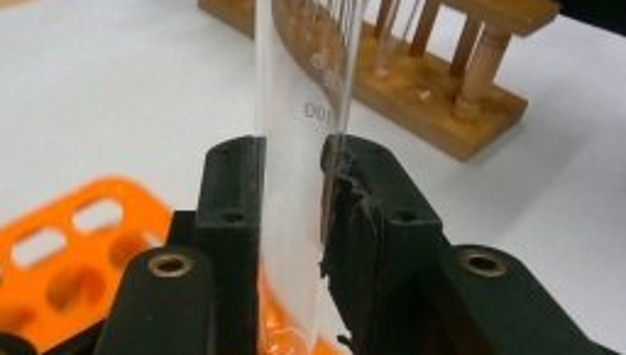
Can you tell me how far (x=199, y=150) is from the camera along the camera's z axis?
285 mm

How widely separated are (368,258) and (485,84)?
0.801 ft

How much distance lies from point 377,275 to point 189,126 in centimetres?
24.2

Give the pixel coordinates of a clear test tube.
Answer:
[297,133]

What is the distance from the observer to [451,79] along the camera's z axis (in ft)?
1.145

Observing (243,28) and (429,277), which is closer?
(429,277)

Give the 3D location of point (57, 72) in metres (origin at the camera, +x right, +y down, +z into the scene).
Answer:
(-0.164, -0.068, 0.322)

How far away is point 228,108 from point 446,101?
0.130 metres

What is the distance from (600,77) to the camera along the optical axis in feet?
1.330

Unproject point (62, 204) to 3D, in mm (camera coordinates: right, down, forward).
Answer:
(-89, 10, 179)

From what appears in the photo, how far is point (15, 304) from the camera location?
14.8 centimetres

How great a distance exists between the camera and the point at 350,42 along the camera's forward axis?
0.210 feet

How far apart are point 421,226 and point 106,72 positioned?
304 millimetres

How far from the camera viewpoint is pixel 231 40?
1.247ft

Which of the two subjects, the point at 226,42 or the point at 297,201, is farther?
the point at 226,42

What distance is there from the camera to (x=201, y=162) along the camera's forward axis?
278 millimetres

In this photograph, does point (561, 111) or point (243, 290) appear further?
point (561, 111)

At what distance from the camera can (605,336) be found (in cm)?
23.6
